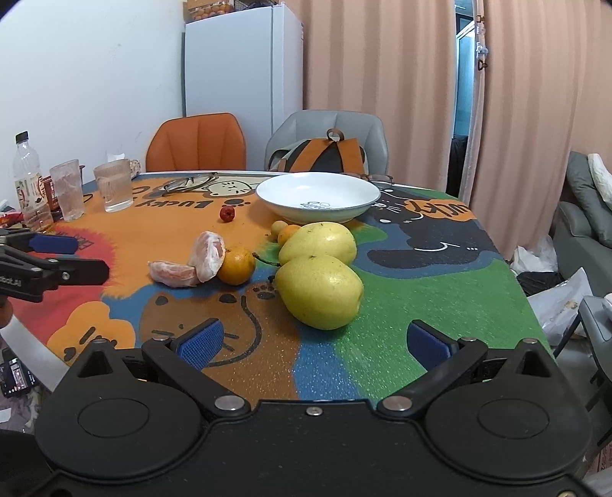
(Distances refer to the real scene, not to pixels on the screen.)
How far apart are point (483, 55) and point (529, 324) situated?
1.66 meters

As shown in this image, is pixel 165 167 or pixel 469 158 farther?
pixel 469 158

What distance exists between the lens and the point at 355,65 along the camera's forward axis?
1.39 m

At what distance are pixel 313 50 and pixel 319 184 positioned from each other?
1.35 m

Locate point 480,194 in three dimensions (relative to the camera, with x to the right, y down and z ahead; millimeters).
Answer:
(1044, -365, 1546)

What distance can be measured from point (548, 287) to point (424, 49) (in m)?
1.58

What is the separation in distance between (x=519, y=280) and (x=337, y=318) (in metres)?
1.73

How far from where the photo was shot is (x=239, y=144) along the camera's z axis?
1.16m

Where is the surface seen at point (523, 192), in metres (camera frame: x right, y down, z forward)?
(1.361, -0.390, 1.459)

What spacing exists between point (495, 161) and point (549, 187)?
0.50 m

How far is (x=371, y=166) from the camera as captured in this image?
921mm

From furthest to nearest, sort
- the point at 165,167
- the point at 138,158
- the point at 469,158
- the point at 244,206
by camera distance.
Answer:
the point at 469,158 → the point at 165,167 → the point at 138,158 → the point at 244,206

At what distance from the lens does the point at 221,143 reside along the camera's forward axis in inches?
46.35

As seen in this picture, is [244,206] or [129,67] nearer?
[244,206]

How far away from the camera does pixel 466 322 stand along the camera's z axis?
242mm

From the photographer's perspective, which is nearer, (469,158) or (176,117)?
(176,117)

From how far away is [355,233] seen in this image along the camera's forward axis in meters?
0.41

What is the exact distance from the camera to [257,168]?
129.3 centimetres

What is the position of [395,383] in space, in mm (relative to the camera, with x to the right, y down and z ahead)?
(61, 97, 190)

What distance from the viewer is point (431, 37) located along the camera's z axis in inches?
46.88

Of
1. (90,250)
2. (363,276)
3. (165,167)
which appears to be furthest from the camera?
(165,167)

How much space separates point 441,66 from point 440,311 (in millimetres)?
1620

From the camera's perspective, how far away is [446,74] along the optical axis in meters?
1.26
